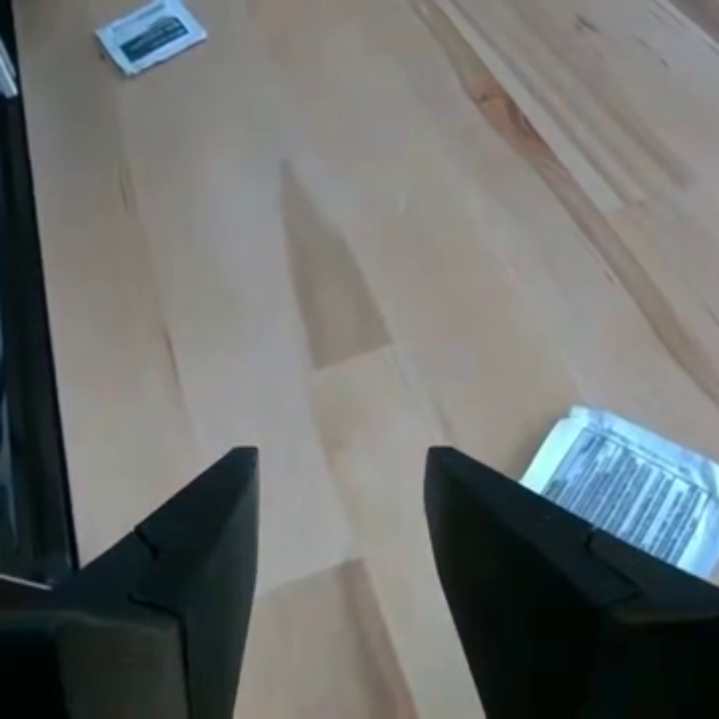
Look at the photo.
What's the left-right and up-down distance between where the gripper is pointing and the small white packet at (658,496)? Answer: Right 10.1cm and down 5.1cm
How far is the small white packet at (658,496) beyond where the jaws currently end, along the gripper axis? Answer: 7.2cm
